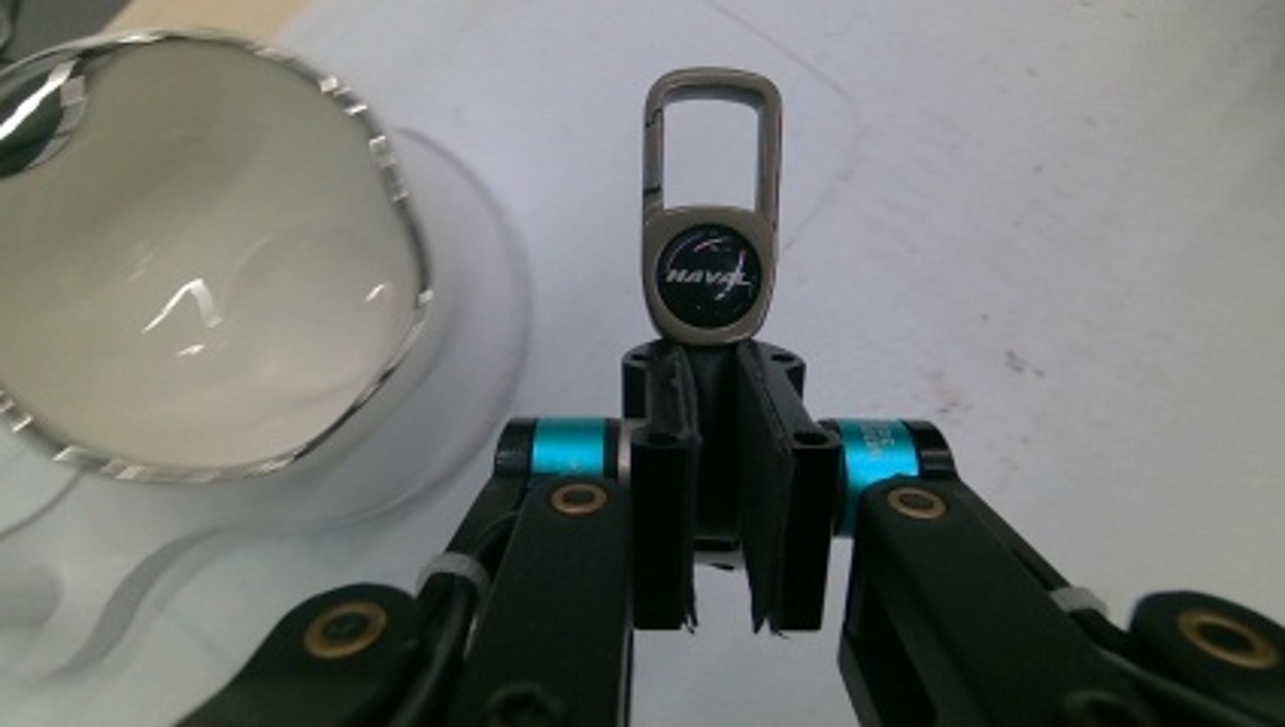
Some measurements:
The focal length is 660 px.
Hey, how wide's the round black badge?
19 millimetres
What's the camera's distance to the round black badge?
A: 57 millimetres
B: 119 millimetres
C: 28 millimetres
B
